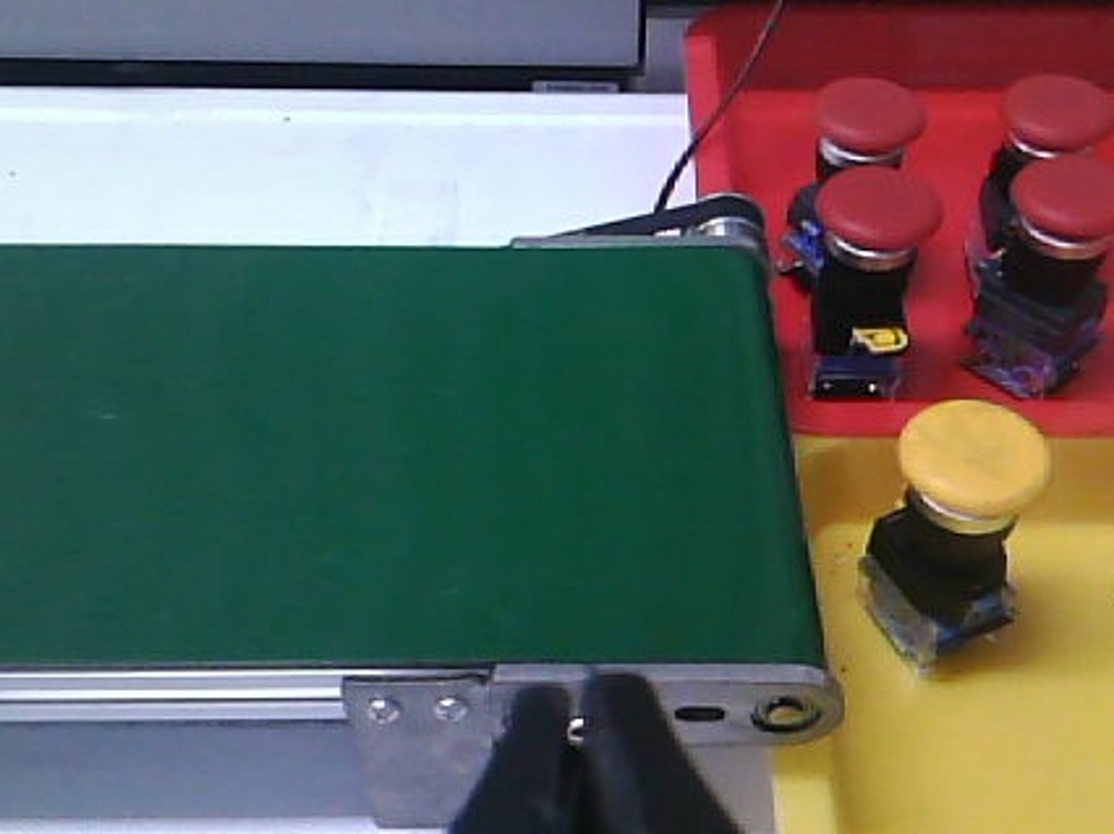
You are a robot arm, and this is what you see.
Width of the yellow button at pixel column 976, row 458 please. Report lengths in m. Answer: 0.036 meters
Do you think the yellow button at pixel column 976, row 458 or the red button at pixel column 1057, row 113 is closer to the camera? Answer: the yellow button
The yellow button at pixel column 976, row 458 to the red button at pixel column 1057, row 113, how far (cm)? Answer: 16.1 centimeters
